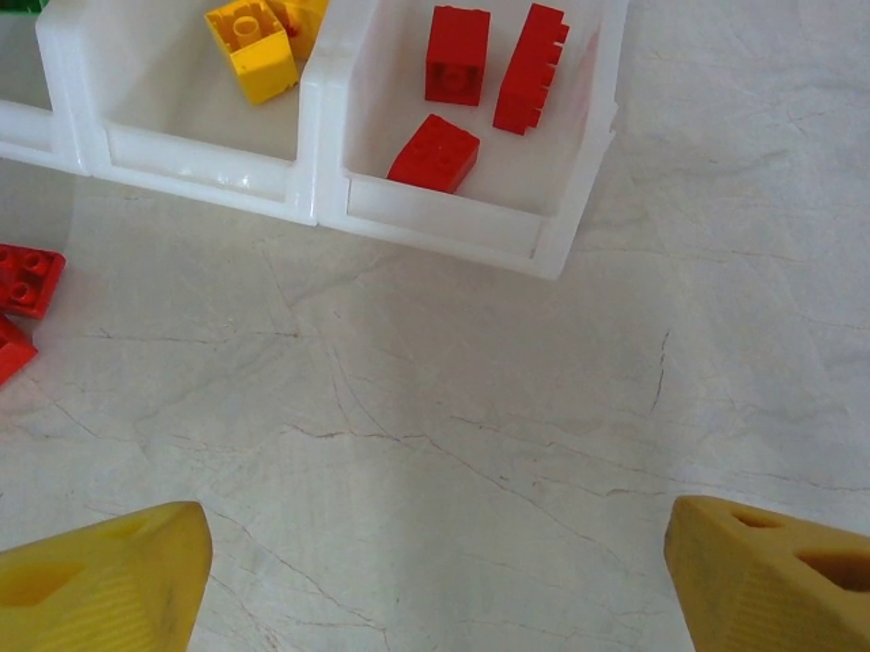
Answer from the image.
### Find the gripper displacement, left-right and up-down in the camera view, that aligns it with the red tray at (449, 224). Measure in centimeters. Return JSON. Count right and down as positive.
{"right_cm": 0.7, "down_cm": -0.6}

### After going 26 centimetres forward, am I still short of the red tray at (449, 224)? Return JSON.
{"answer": false}

